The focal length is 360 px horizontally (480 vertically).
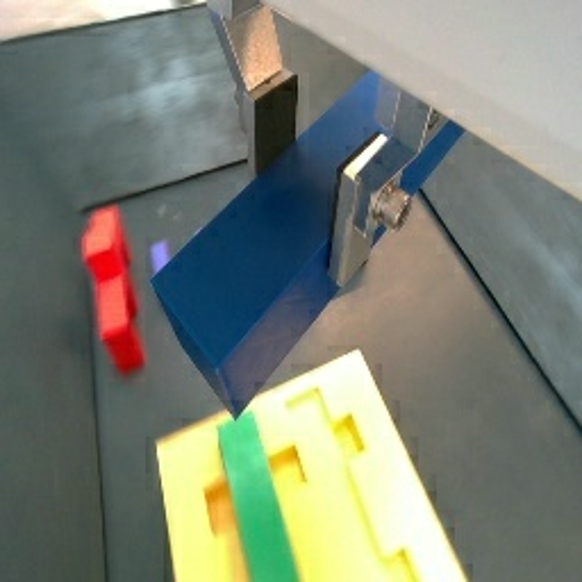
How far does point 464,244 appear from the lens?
0.546 meters

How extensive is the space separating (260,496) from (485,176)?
1.655ft

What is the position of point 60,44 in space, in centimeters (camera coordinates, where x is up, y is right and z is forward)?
(28.5, -34.1, 53.7)

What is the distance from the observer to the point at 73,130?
0.555 meters

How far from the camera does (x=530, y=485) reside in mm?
394

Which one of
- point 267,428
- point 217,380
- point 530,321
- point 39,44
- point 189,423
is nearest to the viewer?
point 217,380

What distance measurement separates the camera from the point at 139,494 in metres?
0.382

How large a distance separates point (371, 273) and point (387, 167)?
16.55 inches

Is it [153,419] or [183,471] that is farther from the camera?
[153,419]

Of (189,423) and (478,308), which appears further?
(478,308)

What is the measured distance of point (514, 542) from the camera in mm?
368

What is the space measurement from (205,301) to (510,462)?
1.393ft

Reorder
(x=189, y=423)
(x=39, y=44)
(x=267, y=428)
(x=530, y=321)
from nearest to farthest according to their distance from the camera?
(x=267, y=428), (x=189, y=423), (x=530, y=321), (x=39, y=44)

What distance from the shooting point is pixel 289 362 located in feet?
1.503

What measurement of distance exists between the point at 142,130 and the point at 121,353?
303mm

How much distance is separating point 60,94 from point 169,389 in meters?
0.394

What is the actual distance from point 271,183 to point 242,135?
1.670ft

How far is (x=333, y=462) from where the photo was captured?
0.351m

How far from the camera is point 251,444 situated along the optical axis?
0.328 m

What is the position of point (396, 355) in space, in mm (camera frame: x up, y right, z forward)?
(-61, 148, 466)

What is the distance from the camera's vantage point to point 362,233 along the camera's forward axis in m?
0.127

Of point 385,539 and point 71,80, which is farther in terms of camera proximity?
point 71,80

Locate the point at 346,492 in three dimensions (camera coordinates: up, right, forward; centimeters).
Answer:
(-14.3, 6.0, 34.0)
